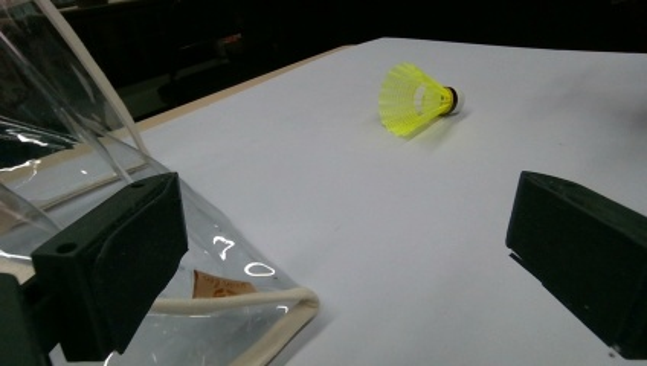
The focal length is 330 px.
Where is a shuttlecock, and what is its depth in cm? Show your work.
Position in the image: (415, 99)
Endpoints: (393, 134), (429, 77)
Apparent size = √((429 - 393)² + (134 - 77)²) = 67 px
Physical size ≈ 6.1 cm
Depth = focal length × physical size / apparent size = 330 × 6.1 / 67 = 30.0 cm
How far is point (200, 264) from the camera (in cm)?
19.8
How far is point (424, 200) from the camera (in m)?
0.23
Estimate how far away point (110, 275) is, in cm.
6.3
